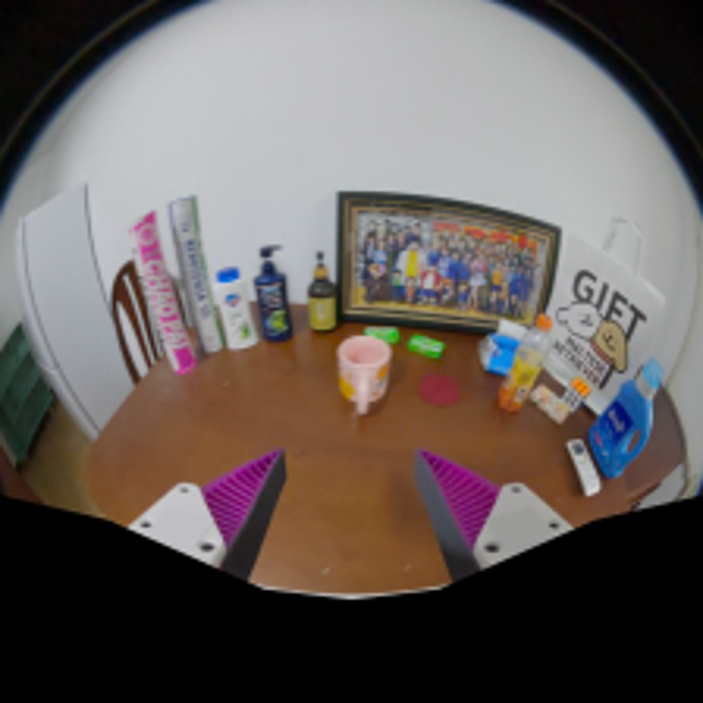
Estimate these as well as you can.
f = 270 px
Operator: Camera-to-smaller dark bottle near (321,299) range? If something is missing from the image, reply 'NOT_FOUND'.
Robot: 65 cm.
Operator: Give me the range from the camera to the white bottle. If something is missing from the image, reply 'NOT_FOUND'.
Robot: 60 cm.
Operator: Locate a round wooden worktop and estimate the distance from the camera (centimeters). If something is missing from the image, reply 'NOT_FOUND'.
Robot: (315,472), 40 cm
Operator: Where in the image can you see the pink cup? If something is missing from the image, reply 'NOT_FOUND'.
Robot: (365,375)
